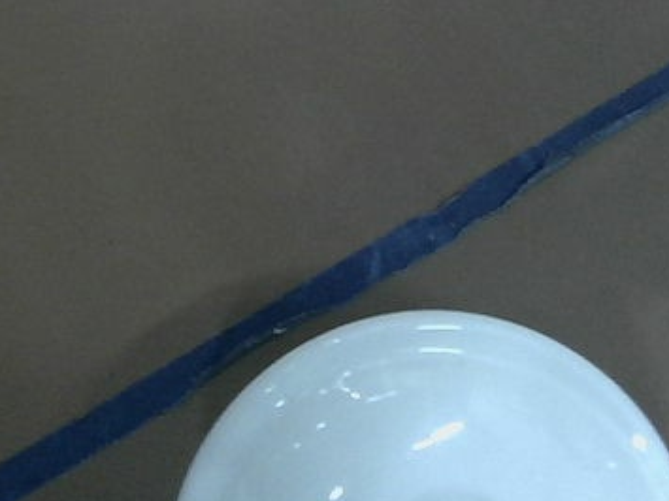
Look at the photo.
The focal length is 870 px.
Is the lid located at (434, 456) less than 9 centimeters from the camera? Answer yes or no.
No
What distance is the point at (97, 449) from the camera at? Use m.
It's about 0.210 meters away.
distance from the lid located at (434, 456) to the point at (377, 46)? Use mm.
My estimate is 92 millimeters.
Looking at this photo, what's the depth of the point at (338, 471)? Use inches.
Roughly 7.4 inches.
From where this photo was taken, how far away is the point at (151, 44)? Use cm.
I'd estimate 20.3 centimeters.
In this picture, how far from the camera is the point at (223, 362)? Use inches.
The point at (223, 362) sits about 8.2 inches away.
